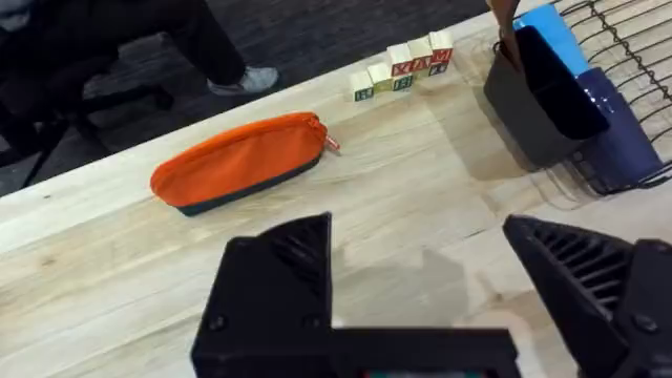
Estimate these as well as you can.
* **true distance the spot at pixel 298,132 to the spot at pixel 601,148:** 377 mm
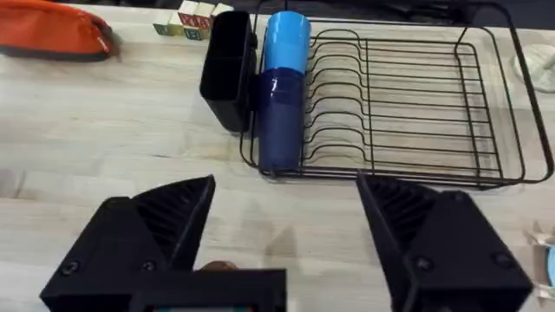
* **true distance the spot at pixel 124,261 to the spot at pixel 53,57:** 637 mm
